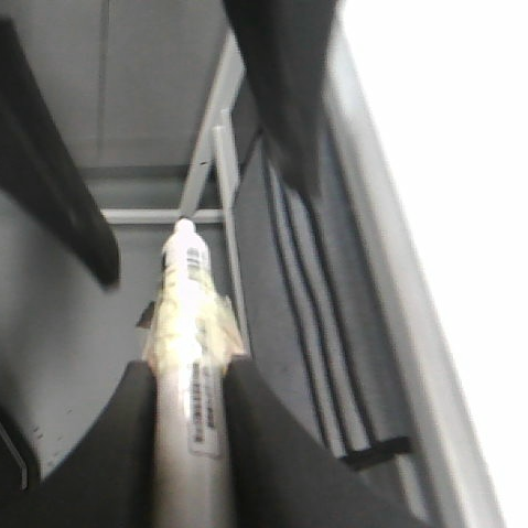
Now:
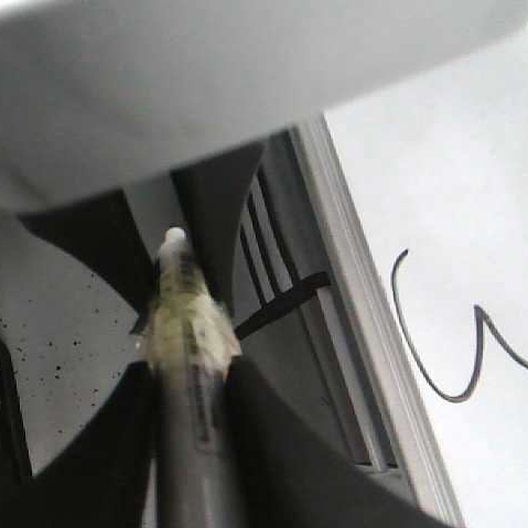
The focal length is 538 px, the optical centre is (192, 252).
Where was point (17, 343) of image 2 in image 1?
[49, 457]
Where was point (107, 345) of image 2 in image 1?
hidden
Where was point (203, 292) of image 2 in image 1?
moved
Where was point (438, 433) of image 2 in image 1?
out of view
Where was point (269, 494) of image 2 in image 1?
on the gripper
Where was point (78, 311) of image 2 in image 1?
hidden
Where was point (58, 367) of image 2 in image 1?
hidden
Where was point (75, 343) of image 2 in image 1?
hidden
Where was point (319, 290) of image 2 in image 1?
[399, 456]
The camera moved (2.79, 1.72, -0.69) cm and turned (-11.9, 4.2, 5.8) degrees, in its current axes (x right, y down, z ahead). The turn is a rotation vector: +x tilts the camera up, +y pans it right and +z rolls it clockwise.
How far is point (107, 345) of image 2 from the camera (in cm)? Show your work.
Same point in image 1: hidden, so can't triangulate
Estimated depth ≈ 107.2 cm
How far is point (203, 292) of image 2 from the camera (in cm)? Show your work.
Same point in image 1: it moved, so can't triangulate
Estimated depth ≈ 14.0 cm
